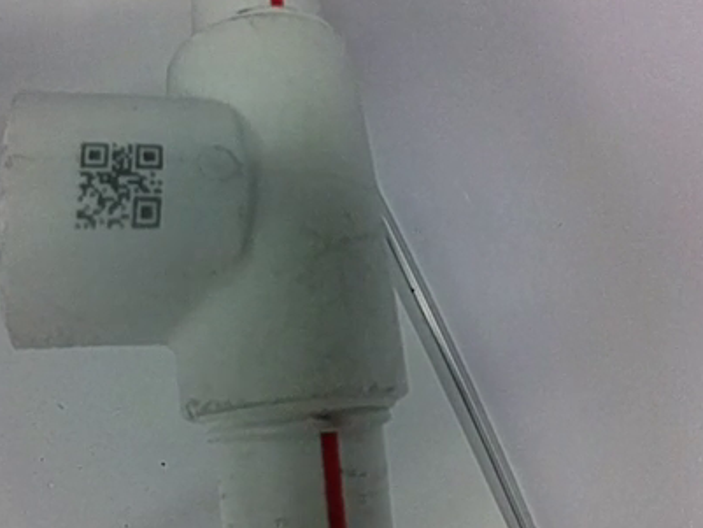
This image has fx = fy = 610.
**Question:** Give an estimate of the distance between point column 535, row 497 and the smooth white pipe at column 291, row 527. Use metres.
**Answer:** 0.602 m.

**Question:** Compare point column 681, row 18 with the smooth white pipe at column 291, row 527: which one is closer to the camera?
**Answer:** The smooth white pipe at column 291, row 527.

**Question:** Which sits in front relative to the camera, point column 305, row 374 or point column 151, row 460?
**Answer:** Point column 305, row 374.

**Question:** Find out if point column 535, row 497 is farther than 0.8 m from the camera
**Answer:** Nope.

